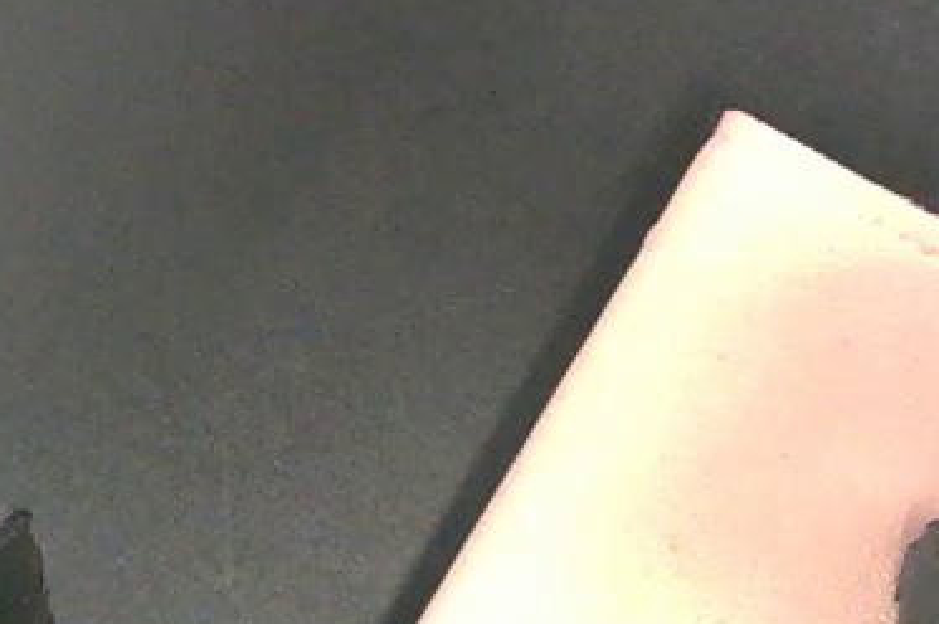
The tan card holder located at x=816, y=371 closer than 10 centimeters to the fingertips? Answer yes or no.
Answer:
Yes
